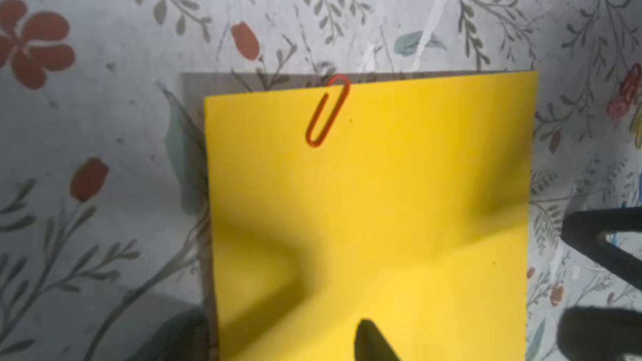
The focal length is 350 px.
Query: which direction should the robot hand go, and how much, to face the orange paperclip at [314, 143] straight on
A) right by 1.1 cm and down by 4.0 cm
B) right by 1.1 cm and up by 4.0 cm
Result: B
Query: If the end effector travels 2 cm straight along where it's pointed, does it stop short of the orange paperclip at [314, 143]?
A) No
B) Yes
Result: B
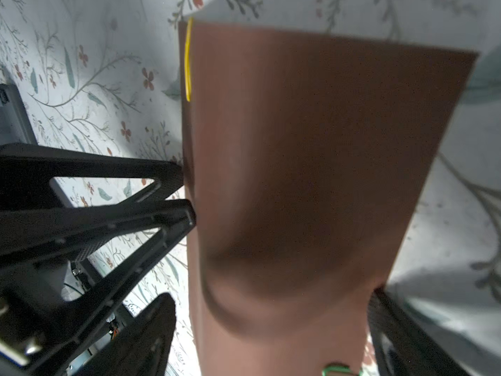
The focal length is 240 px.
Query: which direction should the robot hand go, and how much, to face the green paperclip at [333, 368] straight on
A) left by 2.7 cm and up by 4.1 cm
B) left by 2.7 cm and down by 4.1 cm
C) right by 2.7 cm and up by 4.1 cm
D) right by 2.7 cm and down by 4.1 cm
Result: D
